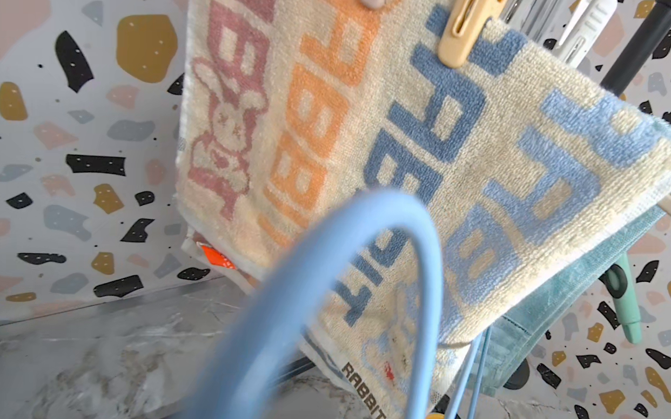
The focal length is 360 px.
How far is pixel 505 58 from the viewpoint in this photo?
167 mm

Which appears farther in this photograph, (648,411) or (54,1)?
(648,411)

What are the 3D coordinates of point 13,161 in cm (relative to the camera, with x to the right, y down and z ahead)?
(-30.2, -3.8, 41.6)

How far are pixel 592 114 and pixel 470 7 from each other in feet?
0.230

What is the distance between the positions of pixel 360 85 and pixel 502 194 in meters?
0.099

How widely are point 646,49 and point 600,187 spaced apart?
240 mm

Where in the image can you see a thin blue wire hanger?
(423, 286)

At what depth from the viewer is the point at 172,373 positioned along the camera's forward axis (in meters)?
0.502

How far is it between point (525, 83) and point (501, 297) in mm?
97

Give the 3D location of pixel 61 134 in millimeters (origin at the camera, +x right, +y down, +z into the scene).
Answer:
(-265, -65, 425)

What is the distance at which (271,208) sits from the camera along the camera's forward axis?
0.294 m

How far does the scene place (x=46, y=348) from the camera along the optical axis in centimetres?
49.4

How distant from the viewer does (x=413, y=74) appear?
198mm

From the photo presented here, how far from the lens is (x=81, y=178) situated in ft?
1.504

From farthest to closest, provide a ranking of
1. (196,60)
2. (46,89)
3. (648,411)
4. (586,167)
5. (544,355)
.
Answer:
(544,355), (648,411), (46,89), (196,60), (586,167)

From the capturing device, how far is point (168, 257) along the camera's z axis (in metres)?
0.584

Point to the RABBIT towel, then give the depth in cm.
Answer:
(391, 121), 21.5 cm

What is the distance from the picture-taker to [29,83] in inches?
15.35

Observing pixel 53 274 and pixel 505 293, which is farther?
pixel 53 274
